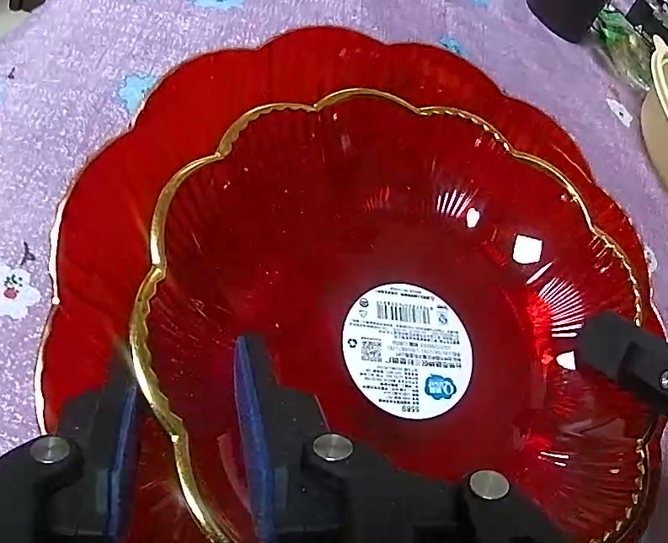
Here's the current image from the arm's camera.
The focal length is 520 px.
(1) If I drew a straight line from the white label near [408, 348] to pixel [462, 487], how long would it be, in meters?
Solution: roughly 0.078 meters
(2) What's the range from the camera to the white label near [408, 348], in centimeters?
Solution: roughly 15.6 centimeters
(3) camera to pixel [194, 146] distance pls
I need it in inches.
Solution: roughly 5.2 inches
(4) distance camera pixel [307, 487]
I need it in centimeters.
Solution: roughly 7.7 centimeters
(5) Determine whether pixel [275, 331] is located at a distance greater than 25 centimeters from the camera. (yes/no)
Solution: no
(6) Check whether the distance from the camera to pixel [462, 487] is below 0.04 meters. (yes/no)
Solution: no
